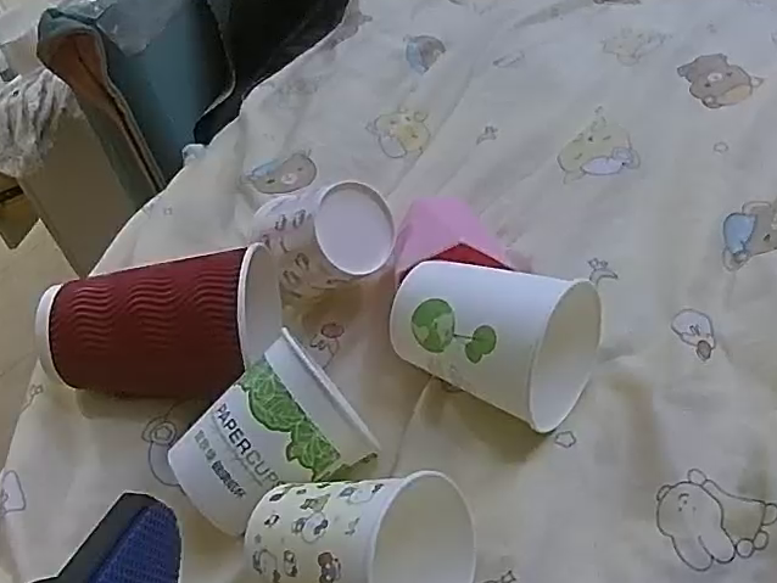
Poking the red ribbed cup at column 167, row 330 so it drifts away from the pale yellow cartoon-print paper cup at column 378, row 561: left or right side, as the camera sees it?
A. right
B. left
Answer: A
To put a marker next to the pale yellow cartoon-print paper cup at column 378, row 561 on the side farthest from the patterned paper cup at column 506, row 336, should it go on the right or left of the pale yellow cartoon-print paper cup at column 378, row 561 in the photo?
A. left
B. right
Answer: A
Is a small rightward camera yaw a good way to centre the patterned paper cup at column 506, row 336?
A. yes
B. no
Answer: A
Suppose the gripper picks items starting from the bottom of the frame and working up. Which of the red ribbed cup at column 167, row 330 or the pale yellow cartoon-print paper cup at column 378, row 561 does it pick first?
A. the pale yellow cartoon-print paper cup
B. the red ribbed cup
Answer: A
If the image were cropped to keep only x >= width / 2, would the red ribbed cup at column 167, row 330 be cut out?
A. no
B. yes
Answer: B
